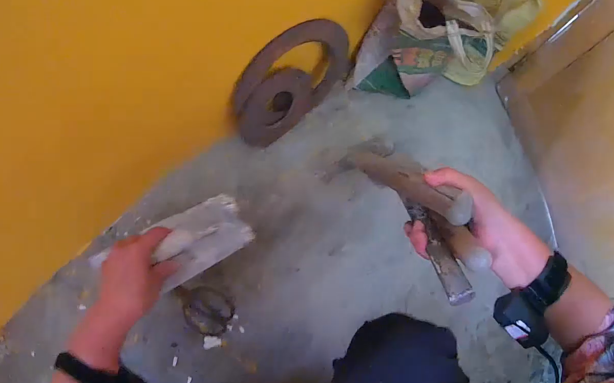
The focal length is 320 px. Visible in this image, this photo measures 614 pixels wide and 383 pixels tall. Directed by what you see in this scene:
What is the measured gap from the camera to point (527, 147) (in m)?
0.779

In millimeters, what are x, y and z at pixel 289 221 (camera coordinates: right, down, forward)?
(-36, 62, 645)

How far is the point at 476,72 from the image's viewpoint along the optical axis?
2.453 feet

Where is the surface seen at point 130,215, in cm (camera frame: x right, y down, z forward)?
(-36.0, 4.8, 57.2)

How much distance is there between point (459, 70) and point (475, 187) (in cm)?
62.7

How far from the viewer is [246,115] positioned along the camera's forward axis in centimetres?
53.8

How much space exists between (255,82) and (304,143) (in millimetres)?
225

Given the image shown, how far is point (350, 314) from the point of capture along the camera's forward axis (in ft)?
1.980

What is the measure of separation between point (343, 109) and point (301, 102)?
125 millimetres

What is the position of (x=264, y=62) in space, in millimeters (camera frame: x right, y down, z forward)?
(-67, -210, 476)

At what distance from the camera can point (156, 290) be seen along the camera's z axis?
32.2 centimetres

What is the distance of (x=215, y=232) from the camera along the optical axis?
42.7 centimetres

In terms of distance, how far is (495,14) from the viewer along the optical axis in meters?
0.559

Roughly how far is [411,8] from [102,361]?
625mm

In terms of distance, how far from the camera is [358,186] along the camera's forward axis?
0.694 meters

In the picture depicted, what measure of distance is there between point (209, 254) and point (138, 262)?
0.423ft

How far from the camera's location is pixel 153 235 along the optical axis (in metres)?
0.344
